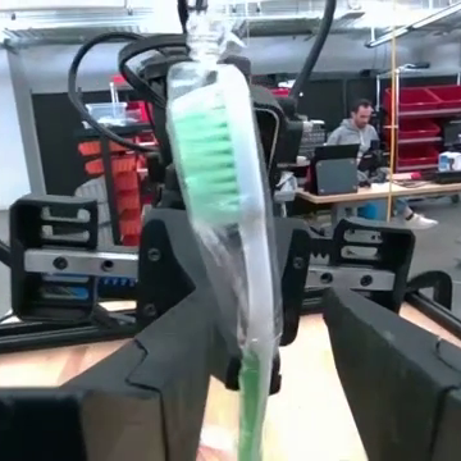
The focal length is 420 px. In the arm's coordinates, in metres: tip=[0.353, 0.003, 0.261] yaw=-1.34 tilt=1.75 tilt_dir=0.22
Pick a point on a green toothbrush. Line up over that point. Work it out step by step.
Green toothbrush: at (226, 179)
Going straight down, the gripper lands at: (272, 359)
Gap right in the image ~ -0.008 m
Gap up in the image ~ -0.012 m (measured parallel to the ground, though from here the point appears above the landing spot)
Image right, in the arm's axes = (cos(yaw), sin(yaw)) = (cos(-1.34), sin(-1.34)) = (0.229, -0.973)
Image up, in the arm's axes = (-sin(yaw), cos(yaw)) = (0.973, 0.229)
Move = gap right * image right + gap up * image up = -0.008 * (0.229, -0.973) + (-0.012) * (0.973, 0.229) = (-0.014, 0.005) m
New position = tip + move = (0.353, 0.003) + (-0.014, 0.005) = (0.339, 0.008) m
Length of the move = sqrt((-0.014)**2 + 0.005**2) = 0.015 m
Lined up already (within 0.02 m)? 0.015 < 0.02, so yes
